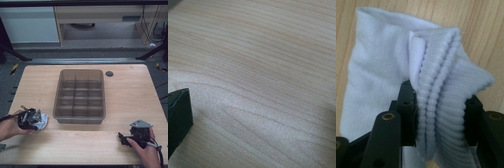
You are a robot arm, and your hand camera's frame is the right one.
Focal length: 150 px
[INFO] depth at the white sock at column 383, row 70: 10.2 cm
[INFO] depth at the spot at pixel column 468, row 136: 8.0 cm
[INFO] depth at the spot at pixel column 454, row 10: 10.9 cm
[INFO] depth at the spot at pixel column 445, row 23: 11.1 cm
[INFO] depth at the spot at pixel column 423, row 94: 8.6 cm
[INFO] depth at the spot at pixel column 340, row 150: 5.4 cm
